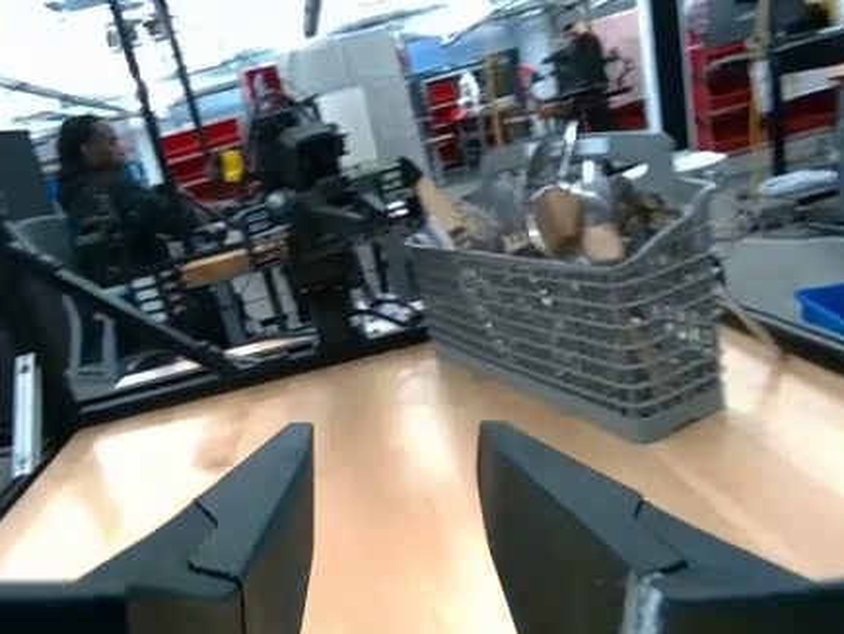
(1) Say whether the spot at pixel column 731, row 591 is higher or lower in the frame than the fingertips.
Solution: Lower
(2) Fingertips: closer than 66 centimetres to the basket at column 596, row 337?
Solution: Yep
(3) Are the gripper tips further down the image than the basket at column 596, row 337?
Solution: Yep
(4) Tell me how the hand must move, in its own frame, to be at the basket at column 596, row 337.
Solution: Right: 16.4 centimetres, down: 8.7 centimetres, forward: 31.0 centimetres
